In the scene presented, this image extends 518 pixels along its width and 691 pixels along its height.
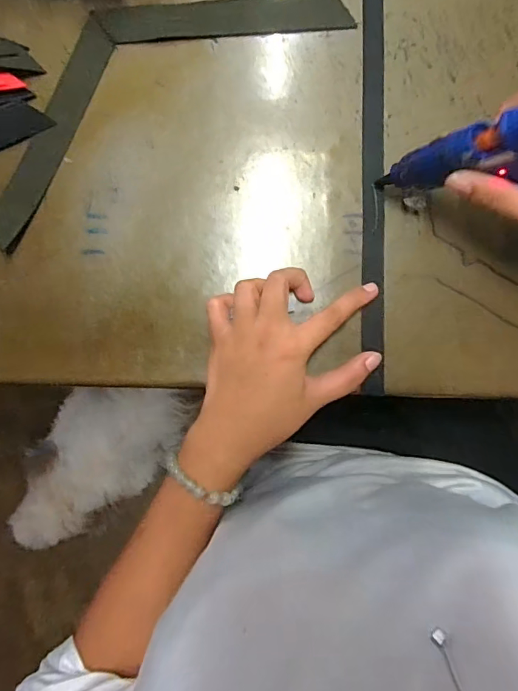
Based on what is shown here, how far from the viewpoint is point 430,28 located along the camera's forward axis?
32.7 centimetres

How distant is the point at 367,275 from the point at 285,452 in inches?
8.14

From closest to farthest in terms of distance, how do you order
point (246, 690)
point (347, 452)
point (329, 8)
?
point (246, 690) < point (329, 8) < point (347, 452)

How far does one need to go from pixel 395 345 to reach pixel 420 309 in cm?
3.3

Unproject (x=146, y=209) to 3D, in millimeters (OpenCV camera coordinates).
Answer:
(-90, -109, 335)

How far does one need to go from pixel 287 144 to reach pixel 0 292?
260 millimetres

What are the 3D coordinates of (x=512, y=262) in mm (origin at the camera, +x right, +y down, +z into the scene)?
(187, -65, 336)

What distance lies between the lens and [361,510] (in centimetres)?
31.6

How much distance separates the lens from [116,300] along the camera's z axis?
0.336 metres

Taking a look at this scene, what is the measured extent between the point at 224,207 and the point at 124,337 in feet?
0.417

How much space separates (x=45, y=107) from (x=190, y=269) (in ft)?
0.609

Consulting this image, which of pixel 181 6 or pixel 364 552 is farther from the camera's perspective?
pixel 181 6

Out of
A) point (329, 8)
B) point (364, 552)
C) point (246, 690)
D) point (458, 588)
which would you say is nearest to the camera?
point (246, 690)

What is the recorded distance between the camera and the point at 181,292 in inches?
13.27

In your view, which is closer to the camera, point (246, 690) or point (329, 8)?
point (246, 690)

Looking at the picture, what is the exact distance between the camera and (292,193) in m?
0.338

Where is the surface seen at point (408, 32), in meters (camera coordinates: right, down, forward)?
(0.119, -0.251, 0.328)

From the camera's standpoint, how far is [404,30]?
0.328m

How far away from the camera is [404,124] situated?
1.097ft

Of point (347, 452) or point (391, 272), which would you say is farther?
point (347, 452)

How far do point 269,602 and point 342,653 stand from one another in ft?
0.122

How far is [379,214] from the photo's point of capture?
0.338 meters

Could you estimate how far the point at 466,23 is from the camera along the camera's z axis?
1.070 feet
